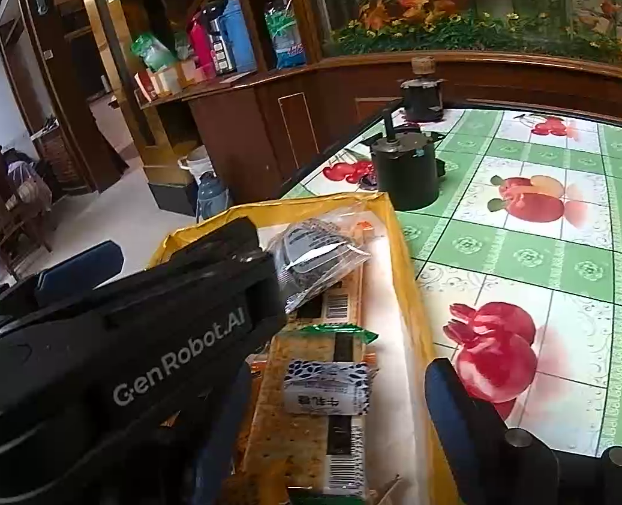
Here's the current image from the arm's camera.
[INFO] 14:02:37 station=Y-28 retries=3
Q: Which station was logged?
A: The logged station is Y-28.
Q: The spot at 574,152 to the spot at 459,200, how far, in cm? No need to be exact.
A: 19 centimeters.
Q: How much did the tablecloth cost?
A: Can't tell from the photo.
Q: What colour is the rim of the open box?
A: The rim of the open box is yellow.
Q: What's the range from the camera to the spot at 327,388, in cm? No need to be exact.
A: 13 centimeters.
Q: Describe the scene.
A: A robot gripper reaches over an open box holding wrapped snacks. Beside it is a table with a green and white fruit-patterned cover and two dark cylindrical objects. Wooden cabinets, a shelf of bottles and a row of flowers are in the background.
Q: Compared with the spot at 463,424, is the spot at 153,92 farther from the camera? Answer yes or no.
A: Yes.
